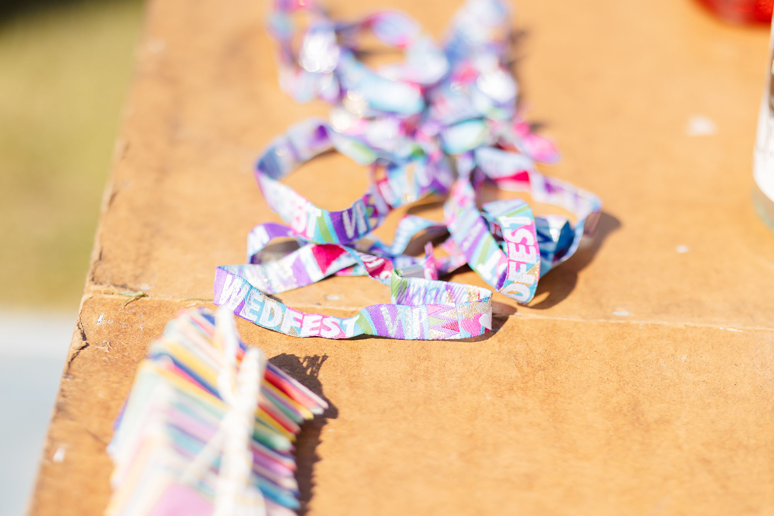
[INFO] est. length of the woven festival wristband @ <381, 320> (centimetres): 12.0
